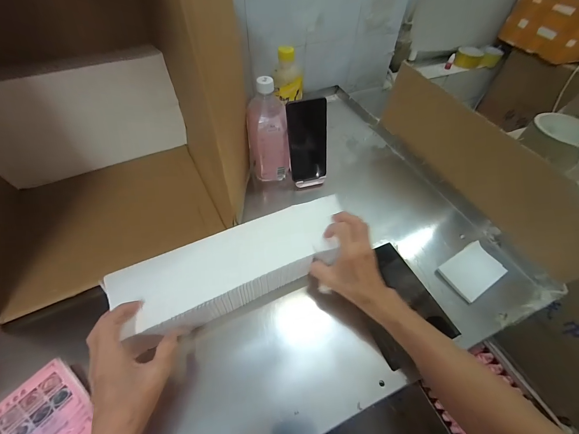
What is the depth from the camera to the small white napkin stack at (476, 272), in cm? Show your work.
Opposite edges: (452, 288), (490, 255)
Actual size across the line of sight: about 8.6 cm
Size in the image = sqrt((490 - 452)^2 + (288 - 255)^2) = 50 px
Focal length: about 260 px
Depth = focal length * actual size / size in the image = 260 * 8.6 / 50 = 44.7 cm
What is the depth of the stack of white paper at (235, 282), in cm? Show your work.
Opposite edges: (107, 297), (340, 210)
Actual size across the line of sight: about 39.3 cm
Size in the image = sqrt((340 - 107)^2 + (297 - 210)^2) = 249 px
Depth = focal length * actual size / size in the image = 260 * 39.3 / 249 = 41.0 cm
